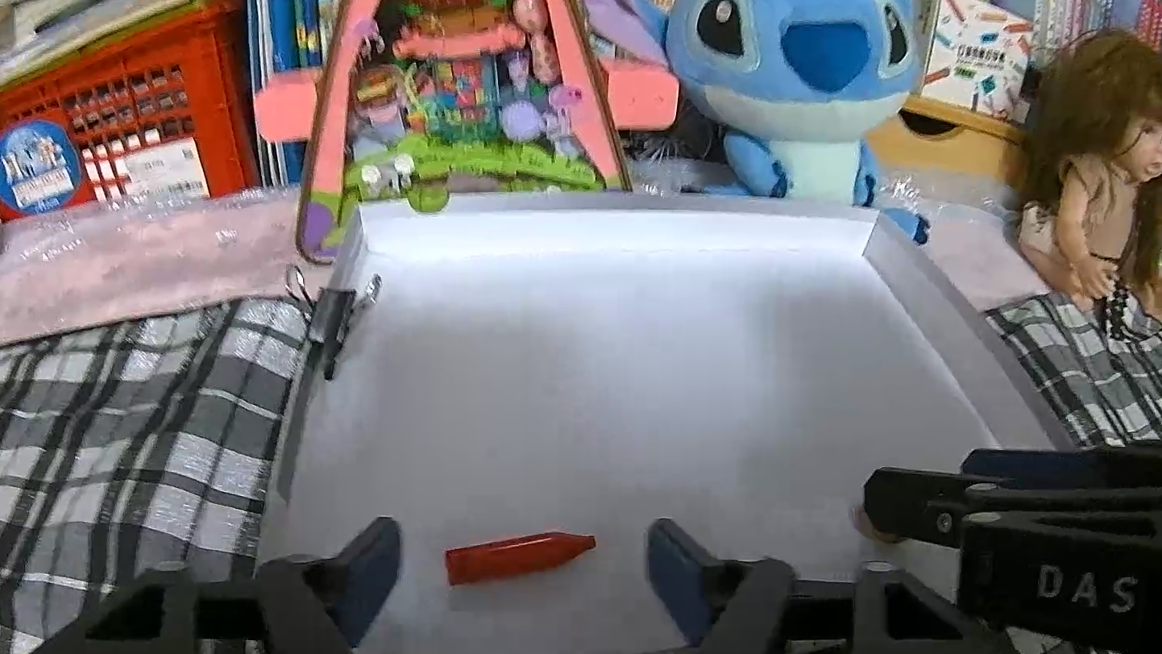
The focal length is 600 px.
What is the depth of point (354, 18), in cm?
21.9
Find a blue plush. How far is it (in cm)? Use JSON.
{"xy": [790, 54], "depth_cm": 23.8}
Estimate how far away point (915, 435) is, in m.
0.219
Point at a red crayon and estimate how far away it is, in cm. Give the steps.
Position in the image: (520, 558)
Edge pixels: (445, 569), (596, 543)
Size in pixels = sqrt((596 - 445)^2 + (569 - 543)^2) = 153 px
Actual size: about 4.6 cm
Distance from the camera = focal length * actual size / size in pixels = 600 * 4.6 / 153 = 18.0 cm
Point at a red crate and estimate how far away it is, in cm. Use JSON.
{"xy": [97, 127], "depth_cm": 30.4}
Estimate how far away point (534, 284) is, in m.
0.275
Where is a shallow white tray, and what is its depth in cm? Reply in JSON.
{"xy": [613, 376], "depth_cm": 23.7}
